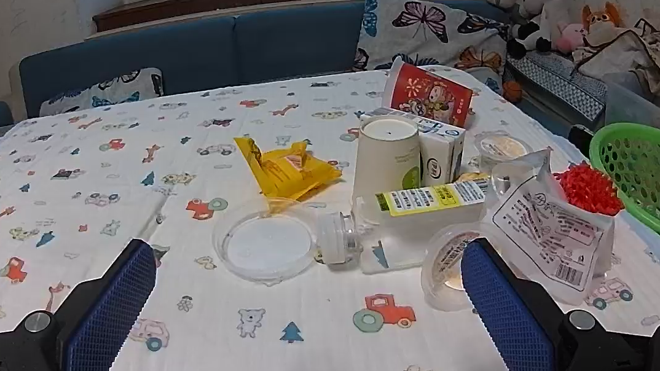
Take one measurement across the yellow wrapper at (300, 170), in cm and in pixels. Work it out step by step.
Actual size ≈ 9.6 cm
Edges: (249, 168), (341, 173)
Size in pixels = sqrt((341 - 249)^2 + (173 - 168)^2) = 92 px
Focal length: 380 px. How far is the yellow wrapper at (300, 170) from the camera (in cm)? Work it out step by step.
Depth = focal length * actual size / size in pixels = 380 * 9.6 / 92 = 39.7 cm
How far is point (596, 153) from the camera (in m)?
0.38
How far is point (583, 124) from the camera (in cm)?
96.3
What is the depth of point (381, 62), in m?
1.32
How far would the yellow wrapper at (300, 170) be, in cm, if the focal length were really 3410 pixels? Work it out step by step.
Depth = focal length * actual size / size in pixels = 3410 * 9.6 / 92 = 355.8 cm
